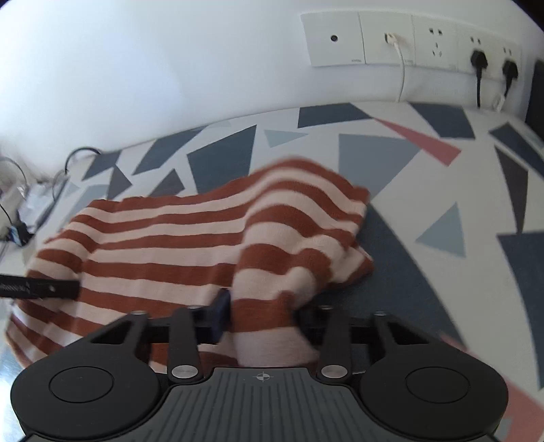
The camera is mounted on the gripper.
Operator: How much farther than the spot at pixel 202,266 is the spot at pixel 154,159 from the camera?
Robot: about 20.3 centimeters
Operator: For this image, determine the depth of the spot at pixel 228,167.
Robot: about 29.9 centimeters
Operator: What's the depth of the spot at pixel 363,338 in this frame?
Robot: about 8.5 centimeters
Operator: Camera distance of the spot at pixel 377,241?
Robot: about 18.3 centimeters
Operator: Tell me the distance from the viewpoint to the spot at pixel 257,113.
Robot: about 39.5 centimeters
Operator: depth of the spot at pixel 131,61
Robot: about 32.7 centimeters
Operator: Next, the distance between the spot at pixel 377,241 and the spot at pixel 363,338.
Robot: about 11.7 centimeters
